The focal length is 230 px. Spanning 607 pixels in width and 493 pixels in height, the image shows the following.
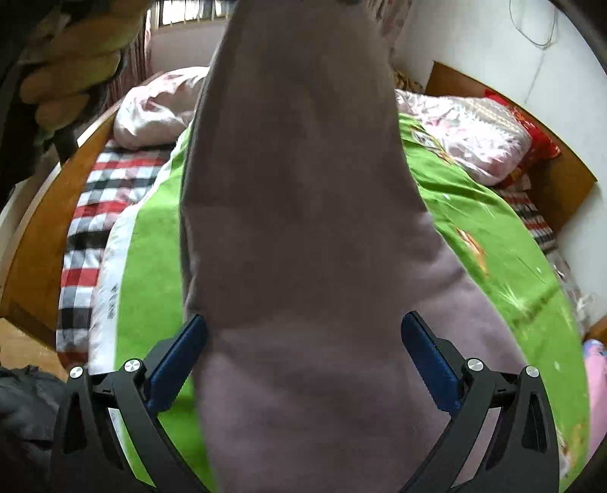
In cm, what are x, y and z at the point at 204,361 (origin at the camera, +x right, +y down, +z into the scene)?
(-4.9, 5.3, 9.9)

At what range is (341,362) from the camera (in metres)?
0.108

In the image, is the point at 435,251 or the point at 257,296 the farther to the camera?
the point at 435,251

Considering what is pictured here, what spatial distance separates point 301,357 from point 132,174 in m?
0.588

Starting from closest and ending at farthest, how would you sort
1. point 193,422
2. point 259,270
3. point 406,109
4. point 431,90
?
1. point 193,422
2. point 259,270
3. point 406,109
4. point 431,90

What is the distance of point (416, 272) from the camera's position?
154 millimetres

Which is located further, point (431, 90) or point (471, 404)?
point (431, 90)

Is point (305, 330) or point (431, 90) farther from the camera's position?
point (431, 90)

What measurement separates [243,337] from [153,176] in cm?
51.7

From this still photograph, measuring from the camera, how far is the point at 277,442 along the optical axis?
0.079 m

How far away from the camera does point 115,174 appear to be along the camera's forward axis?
0.425m

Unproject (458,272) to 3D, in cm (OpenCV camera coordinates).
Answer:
(12.5, 1.5, 16.0)

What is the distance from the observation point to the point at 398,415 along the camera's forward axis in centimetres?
9.2

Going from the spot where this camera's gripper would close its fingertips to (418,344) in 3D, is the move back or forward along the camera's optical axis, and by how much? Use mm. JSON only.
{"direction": "back", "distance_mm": 39}

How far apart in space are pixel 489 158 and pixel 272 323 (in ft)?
3.384

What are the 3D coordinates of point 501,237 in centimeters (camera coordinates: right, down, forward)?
(24.6, -1.9, 21.6)

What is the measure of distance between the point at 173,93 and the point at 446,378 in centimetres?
83.6

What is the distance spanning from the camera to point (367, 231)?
0.518 ft

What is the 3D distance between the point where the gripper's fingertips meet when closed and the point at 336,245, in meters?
0.049

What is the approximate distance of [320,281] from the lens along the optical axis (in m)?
0.134

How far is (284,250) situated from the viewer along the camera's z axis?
5.26 inches

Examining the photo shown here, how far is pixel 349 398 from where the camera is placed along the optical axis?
9.7 cm

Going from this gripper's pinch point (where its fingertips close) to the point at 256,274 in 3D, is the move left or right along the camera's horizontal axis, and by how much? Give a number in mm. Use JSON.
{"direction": "left", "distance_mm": 27}

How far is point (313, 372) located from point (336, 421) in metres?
0.027

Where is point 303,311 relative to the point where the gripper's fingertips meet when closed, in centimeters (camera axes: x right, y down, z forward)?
(-0.1, -0.5, -0.6)

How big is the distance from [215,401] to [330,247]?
0.108m

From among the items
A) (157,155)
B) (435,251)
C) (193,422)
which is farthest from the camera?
(157,155)
